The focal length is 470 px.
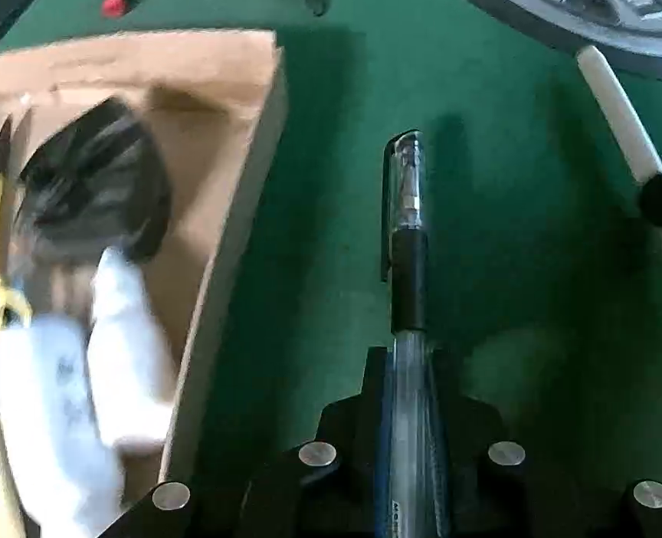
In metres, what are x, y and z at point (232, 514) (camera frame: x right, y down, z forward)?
(-0.018, 0.041, 0.072)

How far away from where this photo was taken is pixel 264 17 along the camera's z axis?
0.21m

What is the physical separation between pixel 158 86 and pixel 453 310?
148 mm

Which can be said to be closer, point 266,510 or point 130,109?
point 266,510

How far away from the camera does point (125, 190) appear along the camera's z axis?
0.487 feet

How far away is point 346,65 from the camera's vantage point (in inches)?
7.71

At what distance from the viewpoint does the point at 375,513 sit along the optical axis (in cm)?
6.8

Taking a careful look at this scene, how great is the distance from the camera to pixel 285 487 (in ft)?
0.23

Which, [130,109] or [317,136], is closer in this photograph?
[130,109]

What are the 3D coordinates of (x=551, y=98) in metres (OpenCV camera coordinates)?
(0.095, -0.076, 0.182)

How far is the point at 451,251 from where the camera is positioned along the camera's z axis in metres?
0.16

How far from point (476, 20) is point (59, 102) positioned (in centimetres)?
21.2

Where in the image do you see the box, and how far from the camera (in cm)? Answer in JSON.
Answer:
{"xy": [228, 212], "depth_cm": 12.5}

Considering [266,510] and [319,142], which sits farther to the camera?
[319,142]

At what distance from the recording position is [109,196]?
148mm

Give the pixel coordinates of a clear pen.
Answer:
[408, 288]

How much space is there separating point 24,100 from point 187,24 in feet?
0.32

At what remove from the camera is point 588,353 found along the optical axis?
13.9 cm

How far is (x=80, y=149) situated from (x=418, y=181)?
0.12m
